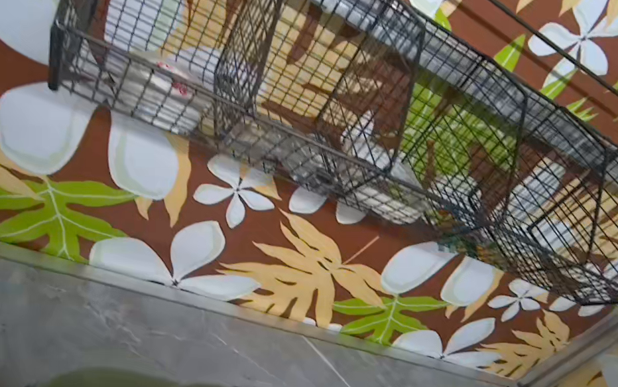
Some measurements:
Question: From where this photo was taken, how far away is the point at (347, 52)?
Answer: 44.6 centimetres

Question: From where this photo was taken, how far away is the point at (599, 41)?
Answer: 49.4 centimetres

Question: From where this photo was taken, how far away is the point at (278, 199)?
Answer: 54.0 centimetres

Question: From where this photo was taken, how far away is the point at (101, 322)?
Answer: 47.0 centimetres

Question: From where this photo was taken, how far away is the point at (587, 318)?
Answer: 82.8 centimetres

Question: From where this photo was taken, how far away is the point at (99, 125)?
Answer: 43.8 centimetres

